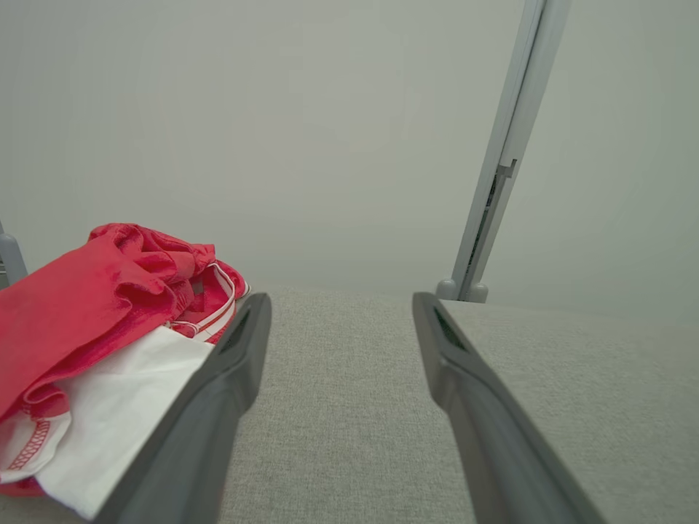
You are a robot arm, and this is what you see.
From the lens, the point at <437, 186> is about 68 centimeters away.
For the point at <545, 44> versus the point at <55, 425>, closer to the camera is the point at <55, 425>.
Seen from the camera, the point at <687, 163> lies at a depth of 66 centimeters.
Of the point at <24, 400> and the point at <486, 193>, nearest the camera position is the point at <24, 400>.
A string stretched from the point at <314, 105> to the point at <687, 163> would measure 71 centimeters.
